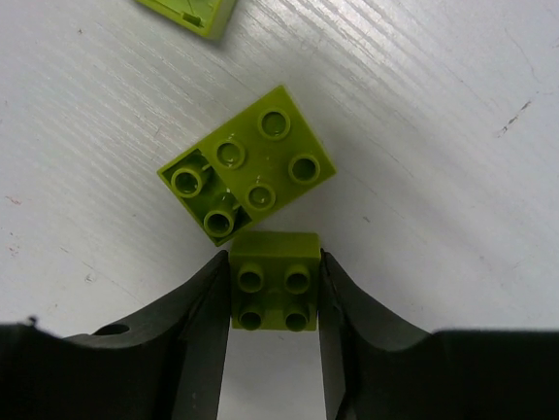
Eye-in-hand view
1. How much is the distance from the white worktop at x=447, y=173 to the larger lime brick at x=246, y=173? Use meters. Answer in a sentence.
It comes to 0.074 m.
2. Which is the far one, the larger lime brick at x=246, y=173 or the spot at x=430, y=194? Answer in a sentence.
The spot at x=430, y=194 is the more distant one.
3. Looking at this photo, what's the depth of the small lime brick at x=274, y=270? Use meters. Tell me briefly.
About 0.130 m.
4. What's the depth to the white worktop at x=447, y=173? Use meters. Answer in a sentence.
The white worktop at x=447, y=173 sits about 0.138 m away.
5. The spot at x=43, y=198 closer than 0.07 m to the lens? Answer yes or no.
no
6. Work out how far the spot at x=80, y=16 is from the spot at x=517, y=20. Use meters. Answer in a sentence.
I get 0.139 m.
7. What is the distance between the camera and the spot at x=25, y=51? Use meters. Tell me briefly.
Roughly 0.126 m.
